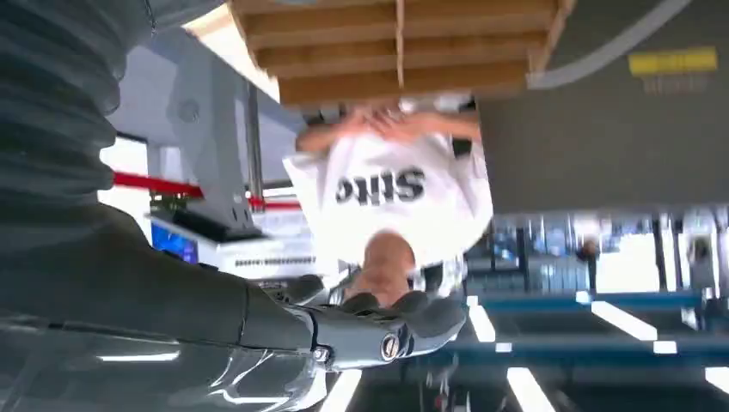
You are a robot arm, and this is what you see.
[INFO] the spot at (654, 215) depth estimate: 0.29 metres
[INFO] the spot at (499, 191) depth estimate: 0.30 metres
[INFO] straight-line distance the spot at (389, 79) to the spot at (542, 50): 0.11 metres
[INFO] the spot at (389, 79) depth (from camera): 0.28 metres
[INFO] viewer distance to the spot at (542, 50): 0.24 metres
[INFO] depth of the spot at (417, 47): 0.25 metres
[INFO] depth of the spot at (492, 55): 0.25 metres
